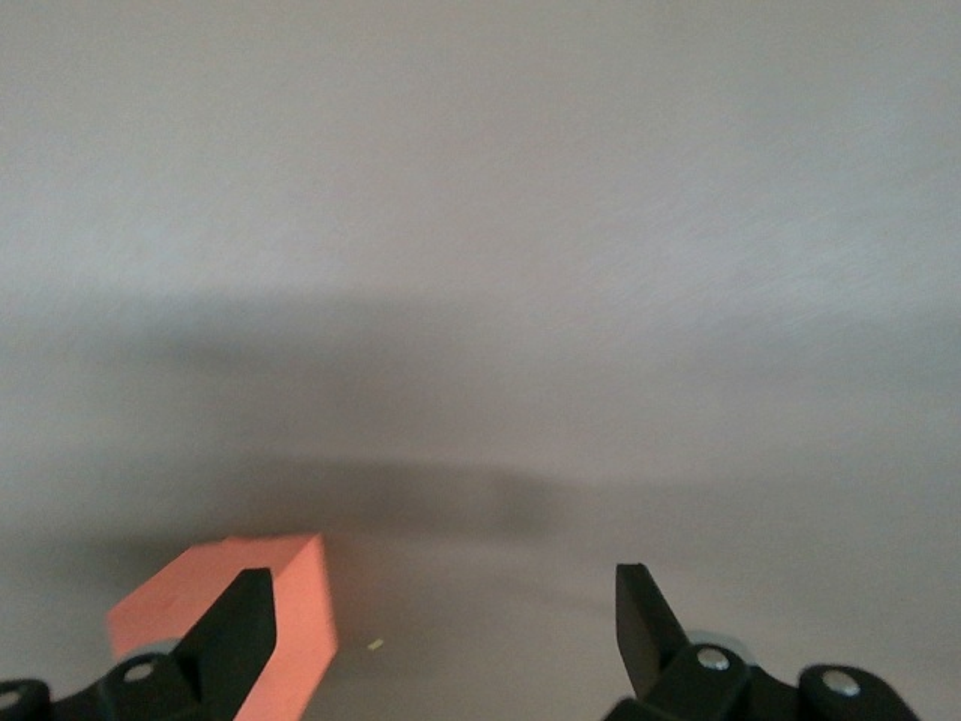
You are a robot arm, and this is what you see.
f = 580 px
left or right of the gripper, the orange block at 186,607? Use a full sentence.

To grasp the orange block at 186,607, the jaws have to slide left.

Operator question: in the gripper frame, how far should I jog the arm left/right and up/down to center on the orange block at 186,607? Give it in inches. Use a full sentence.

Aligning the claw with the orange block at 186,607 in the gripper frame takes 4.0 in to the left and 1.6 in down.

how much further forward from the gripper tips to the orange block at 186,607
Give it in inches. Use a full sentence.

Along where the gripper points, the separation between its tips and the orange block at 186,607 is 2.1 in.

